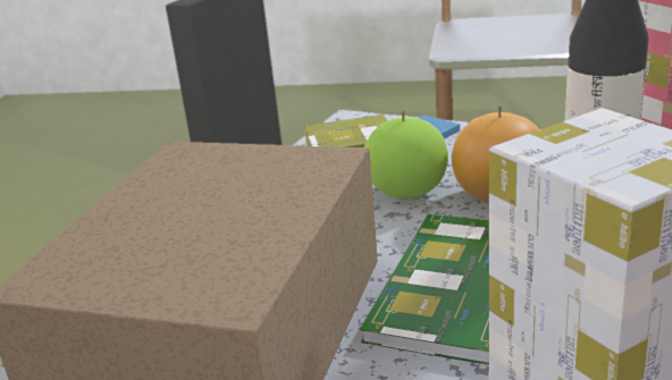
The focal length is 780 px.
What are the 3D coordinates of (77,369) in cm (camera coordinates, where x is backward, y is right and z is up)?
(-43.2, -14.5, -10.1)

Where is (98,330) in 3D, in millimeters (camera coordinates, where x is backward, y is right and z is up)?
(-413, -128, -75)

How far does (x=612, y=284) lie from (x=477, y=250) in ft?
1.036

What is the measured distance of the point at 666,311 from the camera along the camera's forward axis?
0.301m

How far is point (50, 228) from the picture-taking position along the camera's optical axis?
2.408 meters

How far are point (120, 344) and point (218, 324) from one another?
63mm

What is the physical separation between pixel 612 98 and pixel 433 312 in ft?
0.779

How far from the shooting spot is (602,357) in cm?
30.2

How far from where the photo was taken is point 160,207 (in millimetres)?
517

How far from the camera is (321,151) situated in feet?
1.894

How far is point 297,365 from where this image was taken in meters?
0.445

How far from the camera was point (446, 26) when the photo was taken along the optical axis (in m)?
2.361

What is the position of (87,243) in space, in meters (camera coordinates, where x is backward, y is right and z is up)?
(-0.480, -0.154, -0.033)

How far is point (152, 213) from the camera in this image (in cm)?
50.9

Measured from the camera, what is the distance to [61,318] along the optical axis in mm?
417
